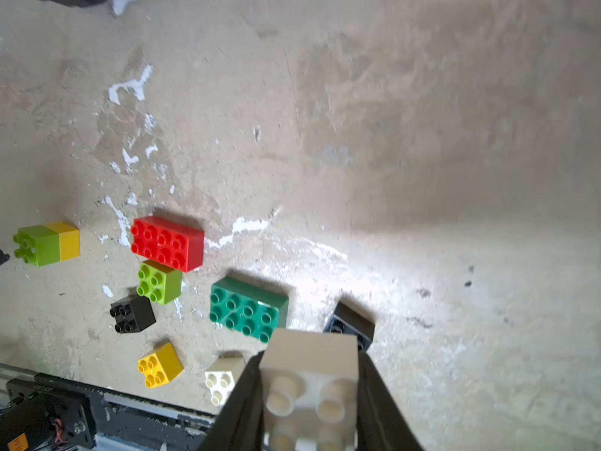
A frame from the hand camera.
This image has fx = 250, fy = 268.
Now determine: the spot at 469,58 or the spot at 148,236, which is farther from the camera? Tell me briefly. I think the spot at 148,236.
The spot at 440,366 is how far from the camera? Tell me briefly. 178 mm or so.
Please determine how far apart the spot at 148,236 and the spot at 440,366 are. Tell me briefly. 254 mm
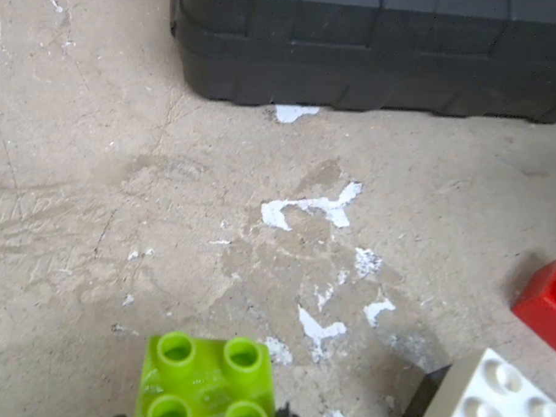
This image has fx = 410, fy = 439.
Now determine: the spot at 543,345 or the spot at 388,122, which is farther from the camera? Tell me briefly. I think the spot at 388,122.
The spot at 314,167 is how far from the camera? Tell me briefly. 233 mm or so.
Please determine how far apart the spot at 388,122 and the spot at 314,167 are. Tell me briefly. 64 mm
